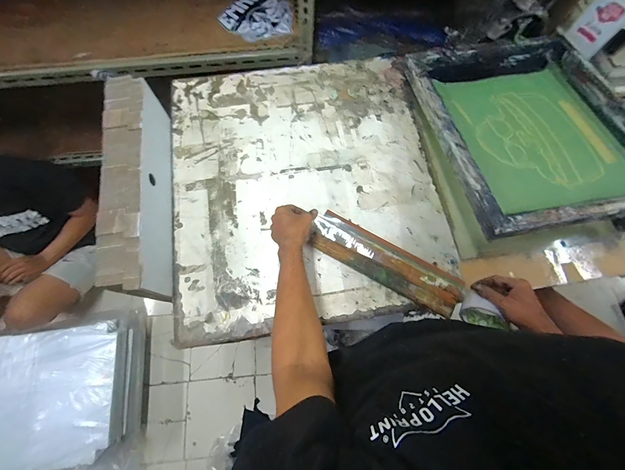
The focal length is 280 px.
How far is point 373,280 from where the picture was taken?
0.624m

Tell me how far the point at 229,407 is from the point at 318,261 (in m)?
0.980

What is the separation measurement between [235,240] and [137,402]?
3.326 ft

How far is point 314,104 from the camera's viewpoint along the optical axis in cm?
76.3

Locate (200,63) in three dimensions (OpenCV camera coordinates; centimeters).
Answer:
(-31.5, -48.2, 79.1)

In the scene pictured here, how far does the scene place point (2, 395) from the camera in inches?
38.44

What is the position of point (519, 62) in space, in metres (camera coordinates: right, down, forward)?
(0.587, -0.488, 0.794)

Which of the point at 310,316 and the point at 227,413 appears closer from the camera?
the point at 310,316

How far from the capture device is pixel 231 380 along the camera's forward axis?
125.0 centimetres

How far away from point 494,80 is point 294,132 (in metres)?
0.564

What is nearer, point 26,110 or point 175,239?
point 175,239

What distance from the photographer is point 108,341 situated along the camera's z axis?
3.468ft

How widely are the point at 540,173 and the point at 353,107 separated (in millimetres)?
473

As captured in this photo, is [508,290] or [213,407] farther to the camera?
[213,407]

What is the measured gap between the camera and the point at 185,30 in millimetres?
838

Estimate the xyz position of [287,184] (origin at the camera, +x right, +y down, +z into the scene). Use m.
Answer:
(-0.063, -0.126, 0.695)

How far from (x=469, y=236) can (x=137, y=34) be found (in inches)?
43.93

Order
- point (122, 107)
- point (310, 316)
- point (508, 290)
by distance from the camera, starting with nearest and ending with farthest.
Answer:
point (310, 316) < point (508, 290) < point (122, 107)

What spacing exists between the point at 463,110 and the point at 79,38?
112.2 centimetres

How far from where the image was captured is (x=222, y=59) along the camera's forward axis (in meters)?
0.763

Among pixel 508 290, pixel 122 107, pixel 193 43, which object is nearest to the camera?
pixel 508 290

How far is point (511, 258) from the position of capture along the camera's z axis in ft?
2.132

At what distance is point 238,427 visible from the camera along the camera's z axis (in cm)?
120.4
